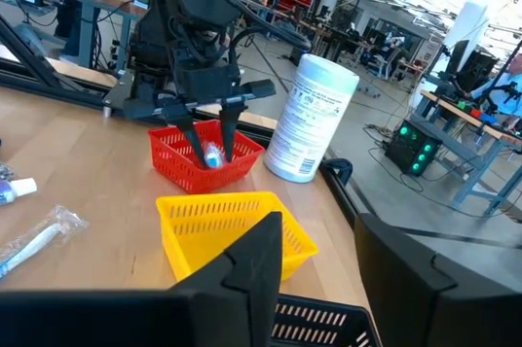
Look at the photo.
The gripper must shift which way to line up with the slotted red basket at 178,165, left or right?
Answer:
The answer is left.
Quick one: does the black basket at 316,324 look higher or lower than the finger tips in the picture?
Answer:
The black basket at 316,324 is lower in the picture.
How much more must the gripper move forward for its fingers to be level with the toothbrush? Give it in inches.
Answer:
The toothbrush is 6.6 in ahead.
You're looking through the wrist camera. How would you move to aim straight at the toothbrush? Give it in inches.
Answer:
Slide 10.0 in left and 4.3 in down.
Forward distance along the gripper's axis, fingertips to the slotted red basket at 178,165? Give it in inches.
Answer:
It's 12.4 in.
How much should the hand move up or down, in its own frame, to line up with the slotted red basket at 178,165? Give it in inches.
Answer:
Move 3.4 in down.
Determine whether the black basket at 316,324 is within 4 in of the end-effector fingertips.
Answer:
No
